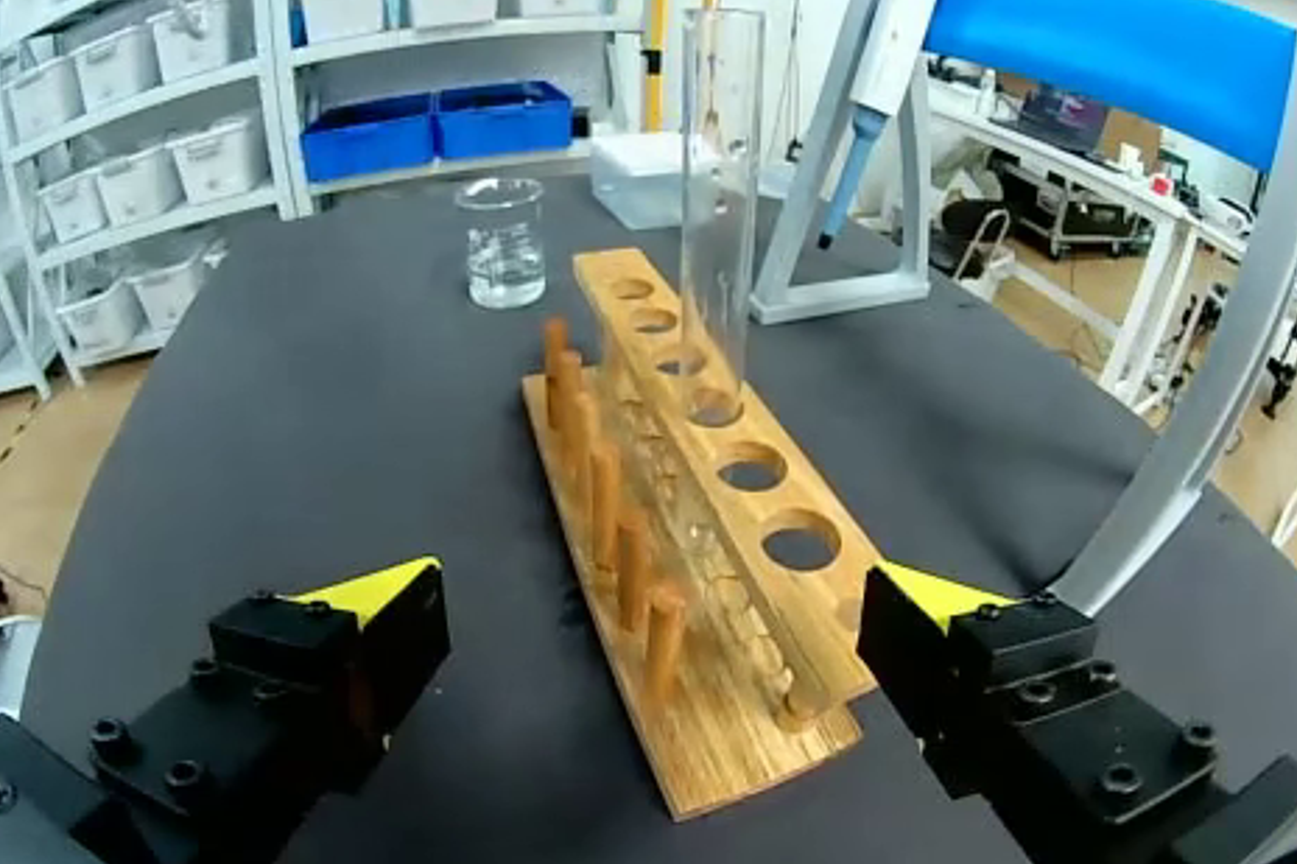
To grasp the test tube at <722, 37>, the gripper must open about 19mm.
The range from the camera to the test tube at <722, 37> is 129mm.
